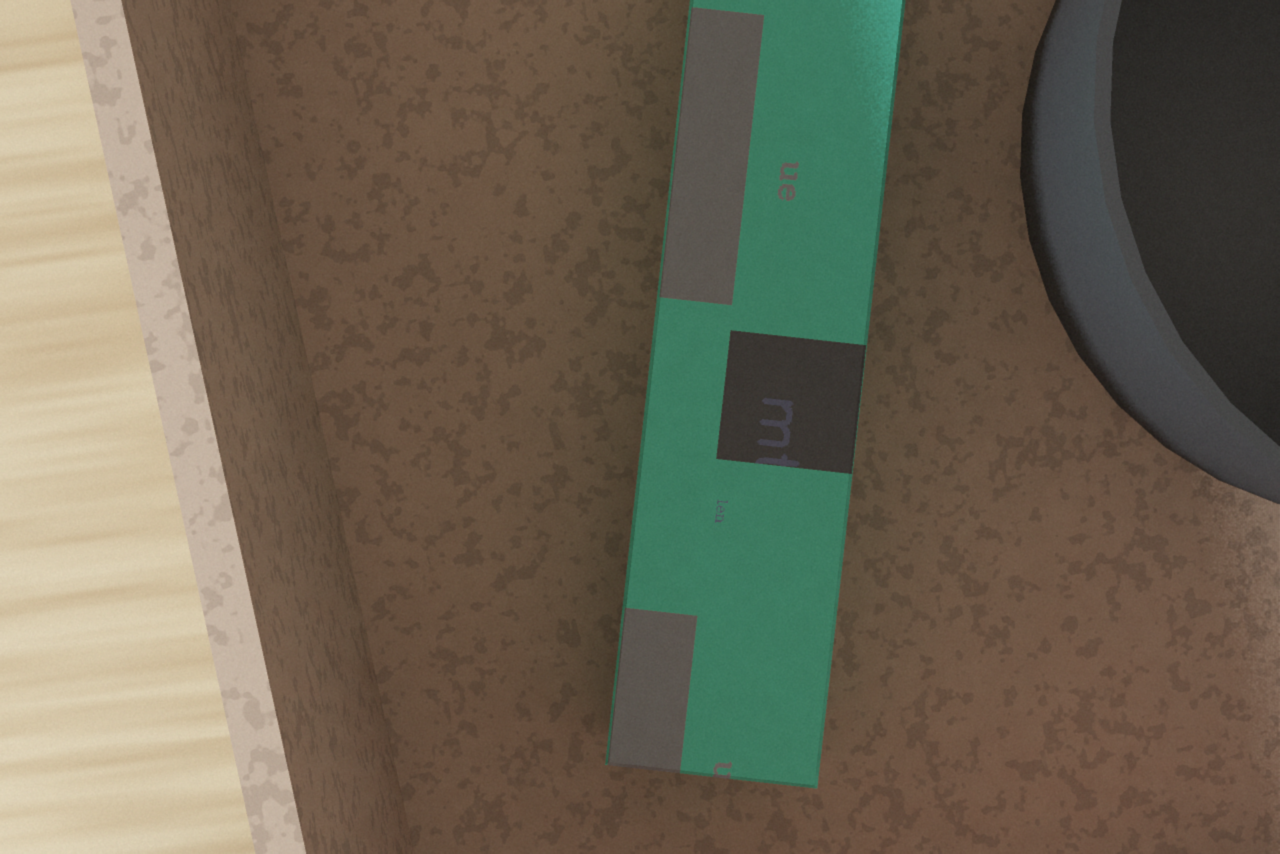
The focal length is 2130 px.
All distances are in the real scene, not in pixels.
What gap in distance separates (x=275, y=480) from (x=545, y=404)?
0.286 feet

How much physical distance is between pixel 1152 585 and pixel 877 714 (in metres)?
0.069

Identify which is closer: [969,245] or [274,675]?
[274,675]

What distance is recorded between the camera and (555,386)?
486mm

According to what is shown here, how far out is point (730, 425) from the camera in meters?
0.448

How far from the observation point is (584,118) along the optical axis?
48.5 centimetres

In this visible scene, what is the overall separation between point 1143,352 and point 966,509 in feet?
0.273

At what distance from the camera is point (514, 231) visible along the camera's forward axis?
48.5cm

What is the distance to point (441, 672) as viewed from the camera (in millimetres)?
486

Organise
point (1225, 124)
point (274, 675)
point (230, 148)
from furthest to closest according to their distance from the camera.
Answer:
point (1225, 124) → point (230, 148) → point (274, 675)

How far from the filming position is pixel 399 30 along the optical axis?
48.5 cm

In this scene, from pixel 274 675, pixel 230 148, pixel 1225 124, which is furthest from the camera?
pixel 1225 124

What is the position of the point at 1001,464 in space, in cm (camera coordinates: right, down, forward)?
(8.2, 0.9, 48.5)

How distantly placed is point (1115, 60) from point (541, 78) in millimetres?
130

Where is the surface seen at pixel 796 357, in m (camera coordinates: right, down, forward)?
(0.033, -0.015, 0.448)

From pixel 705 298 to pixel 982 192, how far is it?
78mm

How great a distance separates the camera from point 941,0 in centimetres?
48.4

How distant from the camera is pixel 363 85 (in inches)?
19.10

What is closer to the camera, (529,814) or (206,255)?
(206,255)

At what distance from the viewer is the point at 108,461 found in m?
0.490

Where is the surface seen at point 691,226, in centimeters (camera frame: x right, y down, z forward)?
(1.1, -4.2, 44.8)

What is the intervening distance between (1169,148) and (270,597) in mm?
228

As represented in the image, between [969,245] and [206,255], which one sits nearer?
[206,255]
